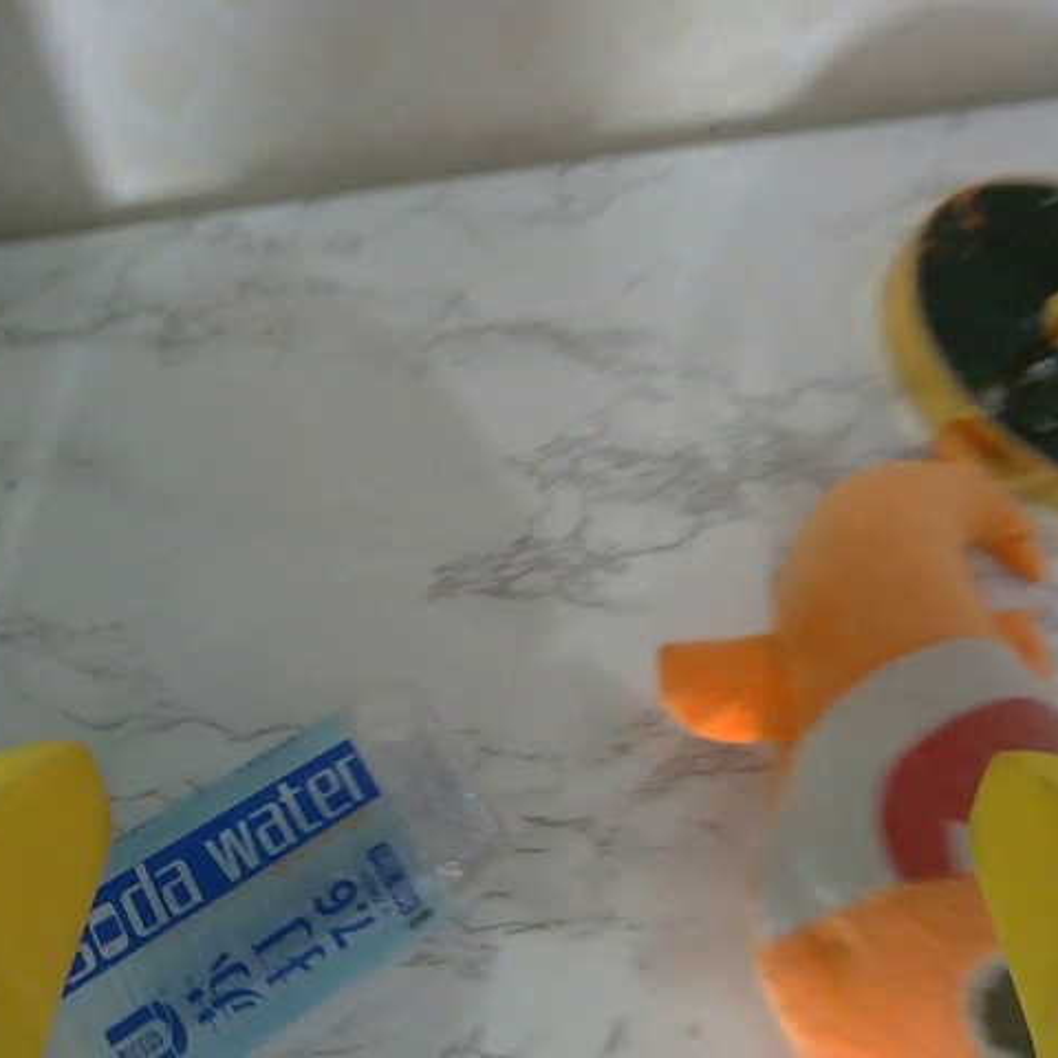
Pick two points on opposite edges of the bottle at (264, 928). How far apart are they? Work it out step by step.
True size ≈ 5.3 cm
Edge pixels: (188, 799), (311, 1007)
Apparent size = √((311 − 188)² + (1007 − 799)²) = 242 px
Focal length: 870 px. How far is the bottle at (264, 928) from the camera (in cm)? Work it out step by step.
Depth = focal length × true size ÷ apparent size = 870 × 5.3 ÷ 242 = 19.1 cm
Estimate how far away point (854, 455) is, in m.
0.323
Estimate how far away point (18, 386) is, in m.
0.288
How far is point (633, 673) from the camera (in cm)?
27.8
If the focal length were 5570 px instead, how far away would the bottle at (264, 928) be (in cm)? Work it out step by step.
Depth = focal length × true size ÷ apparent size = 5570 × 5.3 ÷ 242 = 122.0 cm
